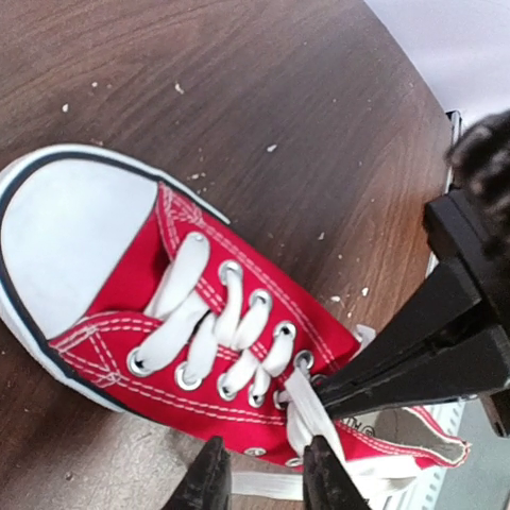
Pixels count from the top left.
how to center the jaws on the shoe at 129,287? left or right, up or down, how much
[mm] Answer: Left: 44mm and up: 36mm.
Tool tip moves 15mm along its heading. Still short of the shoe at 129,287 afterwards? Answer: Yes.
